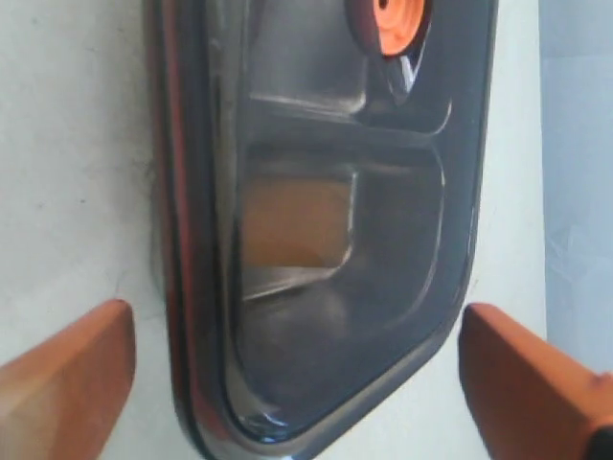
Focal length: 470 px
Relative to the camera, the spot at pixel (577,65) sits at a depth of 19.5 inches.
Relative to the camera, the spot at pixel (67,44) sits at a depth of 5.8 inches.
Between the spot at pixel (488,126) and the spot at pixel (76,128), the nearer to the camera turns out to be the spot at pixel (76,128).
